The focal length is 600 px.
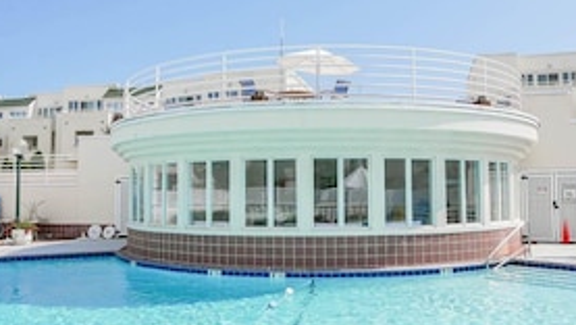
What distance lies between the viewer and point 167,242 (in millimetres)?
15460

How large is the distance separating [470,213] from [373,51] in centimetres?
490

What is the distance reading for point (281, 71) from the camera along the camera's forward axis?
1475 cm

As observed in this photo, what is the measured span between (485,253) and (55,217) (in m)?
17.0

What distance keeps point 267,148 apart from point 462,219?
524 centimetres

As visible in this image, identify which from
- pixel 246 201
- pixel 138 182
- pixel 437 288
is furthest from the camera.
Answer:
pixel 138 182

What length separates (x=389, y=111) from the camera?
13859 mm

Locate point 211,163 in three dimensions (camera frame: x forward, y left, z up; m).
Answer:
(14.79, 1.86, -0.03)

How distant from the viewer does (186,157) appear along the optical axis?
1517 cm

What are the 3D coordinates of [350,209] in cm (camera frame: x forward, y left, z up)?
(1412, -149, -111)

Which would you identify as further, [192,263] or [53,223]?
[53,223]

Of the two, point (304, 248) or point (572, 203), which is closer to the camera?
point (304, 248)

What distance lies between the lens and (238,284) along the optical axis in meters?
13.1

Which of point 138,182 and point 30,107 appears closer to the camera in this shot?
point 138,182

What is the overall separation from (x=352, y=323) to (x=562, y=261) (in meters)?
7.54

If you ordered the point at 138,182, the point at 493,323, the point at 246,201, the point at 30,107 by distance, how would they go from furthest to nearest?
the point at 30,107 → the point at 138,182 → the point at 246,201 → the point at 493,323

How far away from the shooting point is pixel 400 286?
12598 millimetres

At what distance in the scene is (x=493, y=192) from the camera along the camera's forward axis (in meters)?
16.0

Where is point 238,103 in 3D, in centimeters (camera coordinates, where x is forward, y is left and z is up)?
(1421, 115, 139)

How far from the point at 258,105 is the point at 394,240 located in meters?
4.43

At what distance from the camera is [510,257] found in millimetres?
15475

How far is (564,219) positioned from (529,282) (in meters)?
7.18

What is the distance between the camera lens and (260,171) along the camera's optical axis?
14412 mm
